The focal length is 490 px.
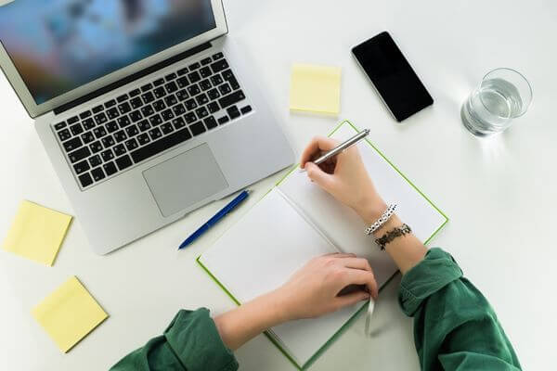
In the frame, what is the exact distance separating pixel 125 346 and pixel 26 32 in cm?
47

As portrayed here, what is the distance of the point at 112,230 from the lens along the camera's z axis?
0.78 m

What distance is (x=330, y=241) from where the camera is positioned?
781 millimetres

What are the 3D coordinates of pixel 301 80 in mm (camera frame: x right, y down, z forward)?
(41, -190, 879)

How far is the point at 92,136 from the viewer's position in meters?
0.80

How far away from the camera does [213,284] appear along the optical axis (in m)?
0.77

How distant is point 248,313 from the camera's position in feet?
2.36

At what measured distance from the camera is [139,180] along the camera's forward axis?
79 cm

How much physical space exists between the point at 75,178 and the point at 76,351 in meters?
0.27

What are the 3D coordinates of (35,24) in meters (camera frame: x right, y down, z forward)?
(-0.32, -0.21, 0.64)

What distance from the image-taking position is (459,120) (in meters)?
0.87

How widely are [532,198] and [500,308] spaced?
200 mm

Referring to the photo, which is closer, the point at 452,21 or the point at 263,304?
the point at 263,304

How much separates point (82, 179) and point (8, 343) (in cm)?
28

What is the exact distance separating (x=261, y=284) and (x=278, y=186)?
0.53 feet

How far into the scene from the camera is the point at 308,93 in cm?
87

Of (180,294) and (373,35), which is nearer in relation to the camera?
(180,294)

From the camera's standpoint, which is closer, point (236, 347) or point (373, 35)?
point (236, 347)

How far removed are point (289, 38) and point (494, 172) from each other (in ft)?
1.43

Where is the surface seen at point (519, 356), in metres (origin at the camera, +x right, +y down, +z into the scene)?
(0.38, 0.27, 0.76)

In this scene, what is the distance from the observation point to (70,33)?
2.23 ft
